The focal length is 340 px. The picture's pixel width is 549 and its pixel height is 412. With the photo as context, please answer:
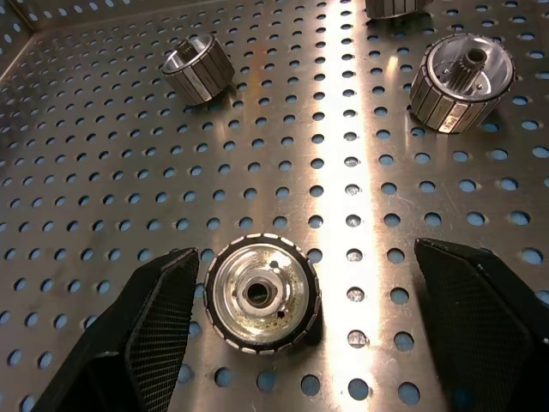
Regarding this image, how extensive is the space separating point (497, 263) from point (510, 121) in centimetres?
11.3

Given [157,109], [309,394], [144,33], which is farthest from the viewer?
[144,33]

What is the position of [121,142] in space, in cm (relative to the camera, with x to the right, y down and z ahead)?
(-9.4, -4.1, 20.4)

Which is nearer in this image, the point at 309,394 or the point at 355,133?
the point at 309,394

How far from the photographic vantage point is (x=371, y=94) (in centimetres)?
18.2

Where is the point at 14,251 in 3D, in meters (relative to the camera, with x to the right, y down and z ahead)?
(-0.141, 0.023, 0.179)

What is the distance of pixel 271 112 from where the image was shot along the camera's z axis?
18.9 centimetres

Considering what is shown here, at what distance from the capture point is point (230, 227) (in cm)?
15.3

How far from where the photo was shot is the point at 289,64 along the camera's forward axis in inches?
8.32

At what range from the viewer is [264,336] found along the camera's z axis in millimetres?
102

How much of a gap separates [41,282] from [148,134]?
0.321ft

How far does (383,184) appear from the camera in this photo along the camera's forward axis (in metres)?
0.15

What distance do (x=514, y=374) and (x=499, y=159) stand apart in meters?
0.11

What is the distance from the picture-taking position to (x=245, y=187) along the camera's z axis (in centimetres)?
16.3

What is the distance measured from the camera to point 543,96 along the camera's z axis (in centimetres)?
15.9

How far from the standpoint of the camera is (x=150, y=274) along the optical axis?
80mm

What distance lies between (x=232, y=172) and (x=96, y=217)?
76mm

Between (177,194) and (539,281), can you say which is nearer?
(539,281)

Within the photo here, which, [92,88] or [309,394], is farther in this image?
[92,88]

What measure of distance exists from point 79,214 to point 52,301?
4.8 cm

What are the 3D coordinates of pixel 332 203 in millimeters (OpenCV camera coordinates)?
(25, -3, 149)

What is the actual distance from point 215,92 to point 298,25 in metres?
0.08

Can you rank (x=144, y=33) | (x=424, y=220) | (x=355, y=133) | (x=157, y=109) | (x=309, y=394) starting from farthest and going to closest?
(x=144, y=33) → (x=157, y=109) → (x=355, y=133) → (x=424, y=220) → (x=309, y=394)
